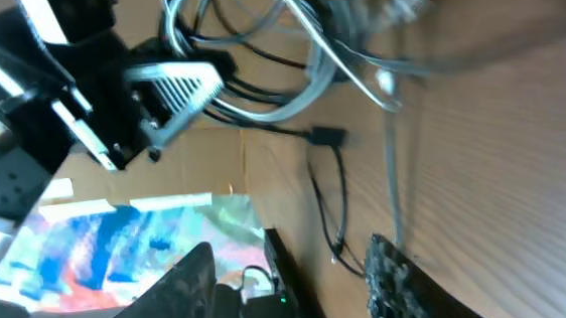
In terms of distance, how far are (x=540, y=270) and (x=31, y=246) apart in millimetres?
1246

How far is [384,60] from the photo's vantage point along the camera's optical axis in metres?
0.25

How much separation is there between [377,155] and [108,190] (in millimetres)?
832

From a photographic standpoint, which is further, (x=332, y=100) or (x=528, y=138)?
(x=332, y=100)

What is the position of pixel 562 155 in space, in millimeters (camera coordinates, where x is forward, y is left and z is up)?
(137, -118, 2)

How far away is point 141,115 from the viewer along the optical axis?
0.21 m

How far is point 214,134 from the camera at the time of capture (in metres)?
0.93

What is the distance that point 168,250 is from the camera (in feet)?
3.45

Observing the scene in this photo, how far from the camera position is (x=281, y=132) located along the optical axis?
0.56m

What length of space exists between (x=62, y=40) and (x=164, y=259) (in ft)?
3.23

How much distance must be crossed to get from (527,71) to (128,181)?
92.8cm

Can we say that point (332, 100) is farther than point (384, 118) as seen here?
Yes

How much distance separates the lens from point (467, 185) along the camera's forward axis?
18.6cm

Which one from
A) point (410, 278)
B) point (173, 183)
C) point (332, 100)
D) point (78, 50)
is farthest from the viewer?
point (173, 183)

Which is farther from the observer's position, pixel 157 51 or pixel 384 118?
pixel 384 118

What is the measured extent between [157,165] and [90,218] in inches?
12.12

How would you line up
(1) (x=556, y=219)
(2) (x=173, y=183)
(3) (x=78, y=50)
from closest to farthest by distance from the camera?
(1) (x=556, y=219) → (3) (x=78, y=50) → (2) (x=173, y=183)

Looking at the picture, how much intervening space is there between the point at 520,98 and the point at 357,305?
254 millimetres

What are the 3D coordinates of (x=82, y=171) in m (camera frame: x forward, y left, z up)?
(0.855, 0.529, -0.033)

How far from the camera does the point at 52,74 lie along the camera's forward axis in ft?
0.81

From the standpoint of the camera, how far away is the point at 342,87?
1.074 feet

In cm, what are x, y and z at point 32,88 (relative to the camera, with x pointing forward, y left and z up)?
(24.1, 18.8, 5.3)

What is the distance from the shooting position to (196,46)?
189mm
